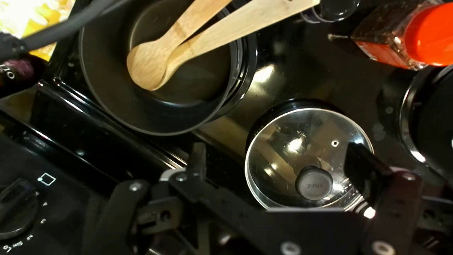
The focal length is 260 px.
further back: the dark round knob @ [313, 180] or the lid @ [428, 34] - the dark round knob
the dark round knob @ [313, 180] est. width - 0.051 m
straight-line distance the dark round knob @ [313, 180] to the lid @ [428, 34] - 0.217 m
